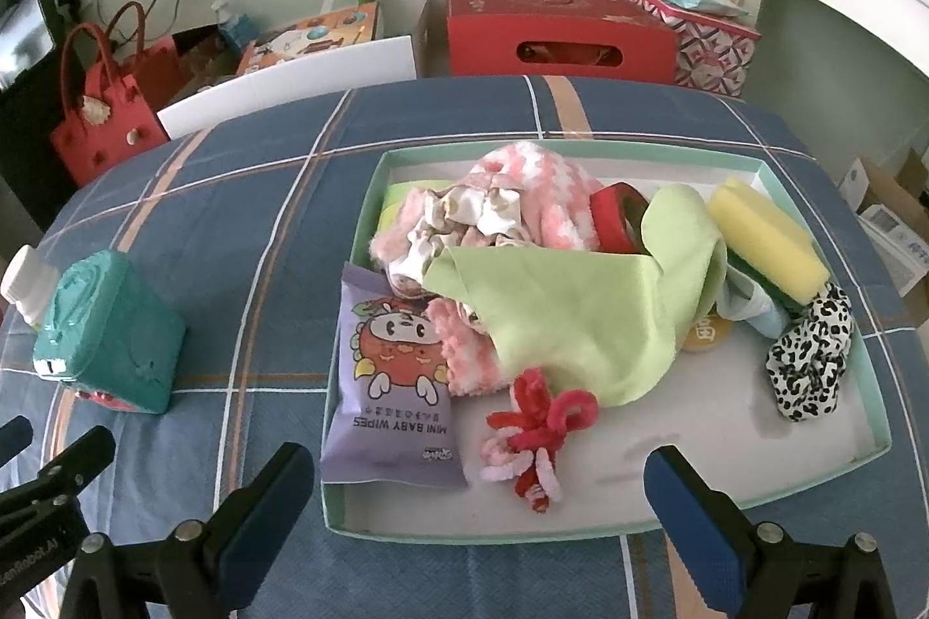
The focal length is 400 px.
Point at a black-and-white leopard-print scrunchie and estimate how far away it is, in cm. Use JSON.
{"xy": [808, 357], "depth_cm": 15.0}
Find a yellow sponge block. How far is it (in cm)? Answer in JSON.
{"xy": [757, 231], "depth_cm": 15.4}
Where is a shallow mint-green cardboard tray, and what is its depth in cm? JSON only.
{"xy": [585, 149], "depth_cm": 24.7}
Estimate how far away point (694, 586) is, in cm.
13.4
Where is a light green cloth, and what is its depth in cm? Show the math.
Pixel: (606, 321)
Edges: (570, 251), (614, 405)
Size in pixels = √((614 - 570)² + (405 - 251)²) = 160 px
Real size ≈ 6.7 cm
Depth = focal length · real size / size in pixels = 400 · 6.7 / 160 = 16.8 cm
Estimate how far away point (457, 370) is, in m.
0.170
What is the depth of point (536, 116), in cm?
31.8
